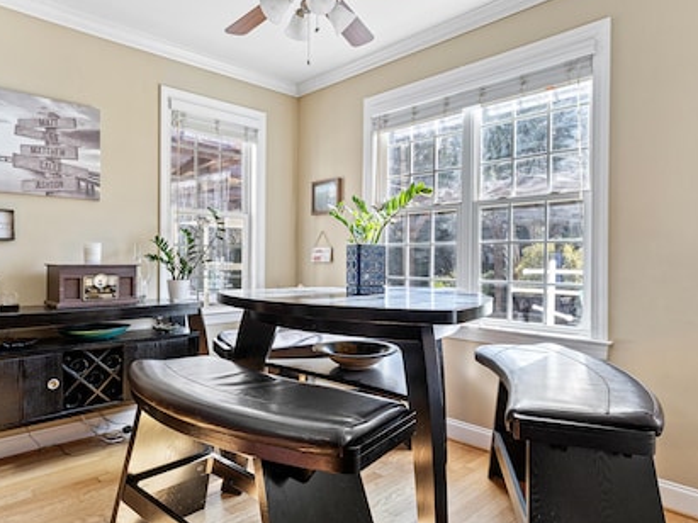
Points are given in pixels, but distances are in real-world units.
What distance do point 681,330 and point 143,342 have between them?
269 cm

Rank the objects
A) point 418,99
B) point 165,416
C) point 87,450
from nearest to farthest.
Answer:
point 165,416 → point 87,450 → point 418,99

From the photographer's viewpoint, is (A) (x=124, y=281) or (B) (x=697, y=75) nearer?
(B) (x=697, y=75)

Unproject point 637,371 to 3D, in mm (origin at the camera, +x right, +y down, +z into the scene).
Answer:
(1353, 517, 2294)

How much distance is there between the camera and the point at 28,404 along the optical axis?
225 cm

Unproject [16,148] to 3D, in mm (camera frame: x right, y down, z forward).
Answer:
(-1863, -630, 2584)

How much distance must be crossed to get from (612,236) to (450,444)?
1527 mm

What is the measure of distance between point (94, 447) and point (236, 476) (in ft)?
5.24

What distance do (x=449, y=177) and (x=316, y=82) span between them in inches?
59.0

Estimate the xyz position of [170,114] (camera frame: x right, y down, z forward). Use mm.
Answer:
(-1244, -1019, 3260)

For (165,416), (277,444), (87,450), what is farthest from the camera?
(87,450)

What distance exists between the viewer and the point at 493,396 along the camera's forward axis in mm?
2793

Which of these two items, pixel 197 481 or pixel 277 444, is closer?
pixel 277 444

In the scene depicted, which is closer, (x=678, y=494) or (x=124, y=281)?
(x=678, y=494)

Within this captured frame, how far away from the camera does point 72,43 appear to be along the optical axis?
111 inches

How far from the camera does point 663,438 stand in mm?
2220

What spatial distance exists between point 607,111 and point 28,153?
10.2ft

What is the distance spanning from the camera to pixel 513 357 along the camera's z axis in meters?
1.80

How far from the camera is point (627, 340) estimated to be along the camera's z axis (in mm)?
2333

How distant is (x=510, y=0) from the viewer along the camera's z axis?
2.73m

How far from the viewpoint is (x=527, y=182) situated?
9.05 ft

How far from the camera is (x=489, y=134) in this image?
2933 millimetres

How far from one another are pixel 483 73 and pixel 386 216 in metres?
1.49
